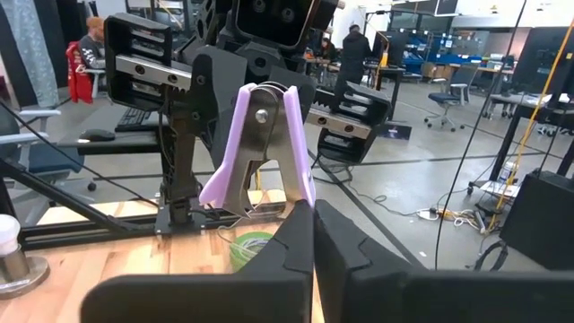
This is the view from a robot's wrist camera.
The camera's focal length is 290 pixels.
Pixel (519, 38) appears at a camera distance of 3.8 m.
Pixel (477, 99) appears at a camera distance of 5.4 m.
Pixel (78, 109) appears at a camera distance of 4.1 m.
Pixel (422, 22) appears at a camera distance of 5.5 m.
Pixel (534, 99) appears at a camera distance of 2.1 m.
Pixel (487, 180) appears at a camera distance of 2.9 m.
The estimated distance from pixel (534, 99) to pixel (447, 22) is 4.1 m.
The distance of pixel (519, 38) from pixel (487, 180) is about 2.3 m.
